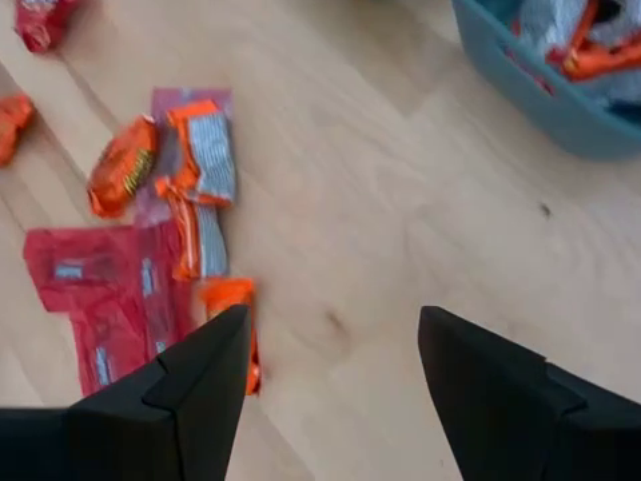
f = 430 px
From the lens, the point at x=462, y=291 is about 25 cm away.
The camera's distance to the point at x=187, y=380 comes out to 6 cm.
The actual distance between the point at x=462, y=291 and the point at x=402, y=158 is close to 8 cm.
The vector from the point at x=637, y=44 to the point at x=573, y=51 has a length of 3 cm.
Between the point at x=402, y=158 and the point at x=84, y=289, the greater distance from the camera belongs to the point at x=84, y=289.
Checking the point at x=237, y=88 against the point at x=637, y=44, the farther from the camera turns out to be the point at x=237, y=88.
